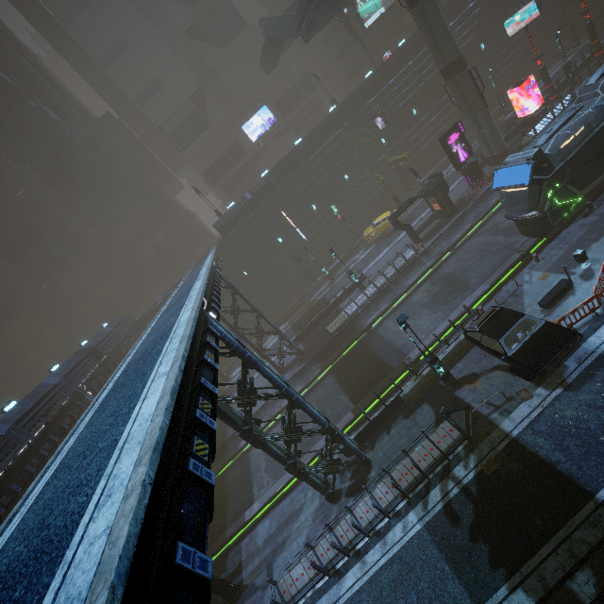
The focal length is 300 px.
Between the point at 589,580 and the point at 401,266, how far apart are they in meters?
22.0

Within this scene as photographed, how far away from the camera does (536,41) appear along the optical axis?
4025cm

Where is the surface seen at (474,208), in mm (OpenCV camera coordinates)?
(15559, -8483, 27281)

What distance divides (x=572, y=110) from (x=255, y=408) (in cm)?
3063

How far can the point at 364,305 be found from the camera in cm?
2733

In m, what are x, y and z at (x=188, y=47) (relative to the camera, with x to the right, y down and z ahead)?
(-16.42, -36.71, 43.59)

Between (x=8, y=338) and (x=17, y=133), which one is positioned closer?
(x=17, y=133)

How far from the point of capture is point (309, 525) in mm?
15484

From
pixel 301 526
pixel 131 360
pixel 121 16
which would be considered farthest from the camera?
pixel 121 16

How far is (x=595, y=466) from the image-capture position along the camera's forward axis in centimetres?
992

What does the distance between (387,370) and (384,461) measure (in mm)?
7035

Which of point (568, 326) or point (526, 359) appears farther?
point (568, 326)

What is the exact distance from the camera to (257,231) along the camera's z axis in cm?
3744

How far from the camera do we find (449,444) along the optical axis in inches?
523

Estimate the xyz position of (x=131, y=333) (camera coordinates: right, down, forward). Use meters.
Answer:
(-20.87, 3.87, 37.00)

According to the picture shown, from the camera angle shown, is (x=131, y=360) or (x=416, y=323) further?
(x=416, y=323)

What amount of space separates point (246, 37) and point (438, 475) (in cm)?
5850

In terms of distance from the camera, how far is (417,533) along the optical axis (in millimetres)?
11984

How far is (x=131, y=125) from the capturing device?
153 ft

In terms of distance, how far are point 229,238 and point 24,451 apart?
26.3m

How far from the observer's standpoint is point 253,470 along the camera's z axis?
76.4 ft

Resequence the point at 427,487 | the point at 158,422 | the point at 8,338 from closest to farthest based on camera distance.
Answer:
the point at 158,422, the point at 427,487, the point at 8,338

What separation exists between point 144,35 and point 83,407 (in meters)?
49.2
